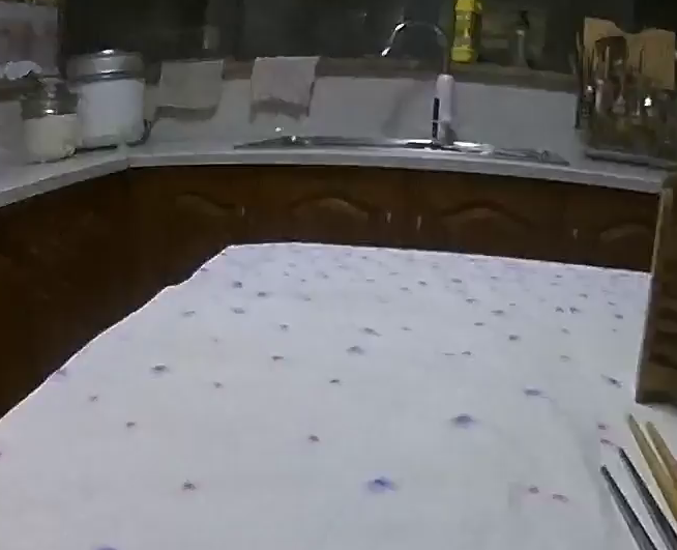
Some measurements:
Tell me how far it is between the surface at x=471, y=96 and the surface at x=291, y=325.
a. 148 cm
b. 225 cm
a. 148 cm
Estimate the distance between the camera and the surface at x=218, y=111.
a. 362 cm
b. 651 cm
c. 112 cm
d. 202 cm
d. 202 cm
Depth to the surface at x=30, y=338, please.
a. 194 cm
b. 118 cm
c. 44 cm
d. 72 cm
b. 118 cm
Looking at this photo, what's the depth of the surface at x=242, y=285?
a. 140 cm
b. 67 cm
b. 67 cm
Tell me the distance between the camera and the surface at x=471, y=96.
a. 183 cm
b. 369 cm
a. 183 cm
